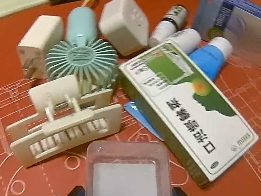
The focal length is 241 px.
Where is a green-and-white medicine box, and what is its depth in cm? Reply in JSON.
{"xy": [186, 111], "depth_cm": 17.2}
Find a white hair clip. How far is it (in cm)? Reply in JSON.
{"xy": [63, 128], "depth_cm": 15.0}
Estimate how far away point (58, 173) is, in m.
0.176
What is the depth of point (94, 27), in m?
0.226
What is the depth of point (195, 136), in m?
0.165
